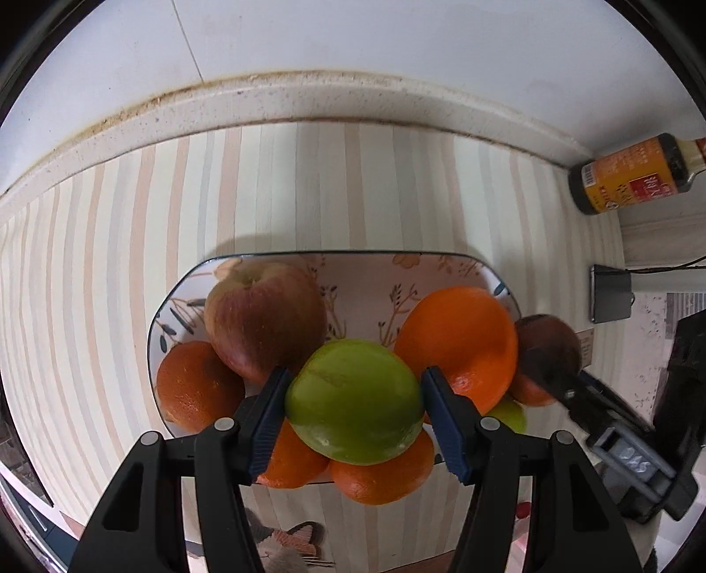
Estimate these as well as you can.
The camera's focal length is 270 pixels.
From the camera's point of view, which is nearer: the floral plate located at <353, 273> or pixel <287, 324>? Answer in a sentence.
Between the floral plate located at <353, 273> and pixel <287, 324>, the one more in the foreground is pixel <287, 324>.

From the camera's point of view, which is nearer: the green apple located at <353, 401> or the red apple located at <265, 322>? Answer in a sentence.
Between the green apple located at <353, 401> and the red apple located at <265, 322>, the one more in the foreground is the green apple.

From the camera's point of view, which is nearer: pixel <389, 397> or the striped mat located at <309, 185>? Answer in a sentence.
Between pixel <389, 397> and the striped mat located at <309, 185>, the one more in the foreground is pixel <389, 397>.

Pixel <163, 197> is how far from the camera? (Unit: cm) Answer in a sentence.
The distance between the lens and pixel <163, 197> is 16.4 cm.

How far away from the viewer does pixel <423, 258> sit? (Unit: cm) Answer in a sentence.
Seen from the camera, pixel <423, 258> lies at a depth of 17.4 cm.

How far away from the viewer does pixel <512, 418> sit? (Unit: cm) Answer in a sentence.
Looking through the camera, pixel <512, 418> is about 14.3 cm away.

